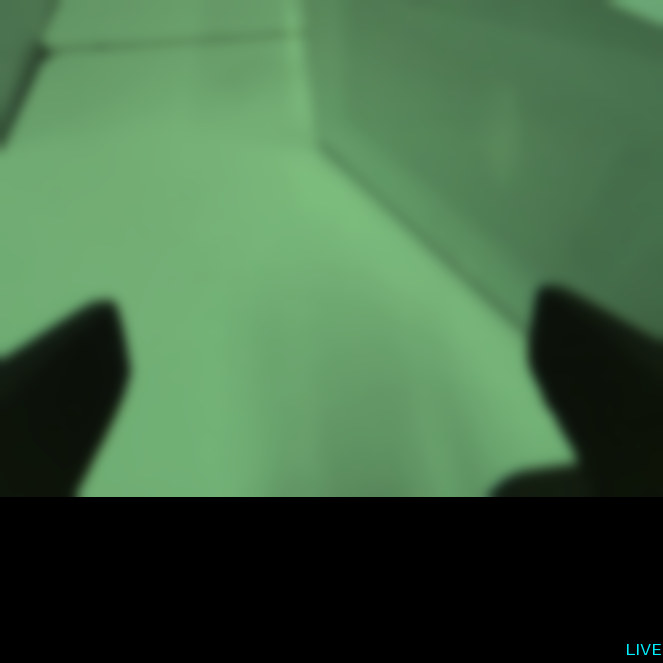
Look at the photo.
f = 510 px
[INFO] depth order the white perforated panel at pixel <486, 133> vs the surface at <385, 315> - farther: The surface at <385, 315>
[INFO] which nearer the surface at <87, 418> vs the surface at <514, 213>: The surface at <87, 418>
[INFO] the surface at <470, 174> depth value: 0.366 m
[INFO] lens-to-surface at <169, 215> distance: 0.499 m
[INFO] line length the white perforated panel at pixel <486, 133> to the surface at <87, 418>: 0.292 m
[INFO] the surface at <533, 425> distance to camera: 0.355 m
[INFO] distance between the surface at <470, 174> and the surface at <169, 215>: 0.291 m
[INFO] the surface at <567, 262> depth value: 0.325 m
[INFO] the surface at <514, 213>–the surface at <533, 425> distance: 0.147 m
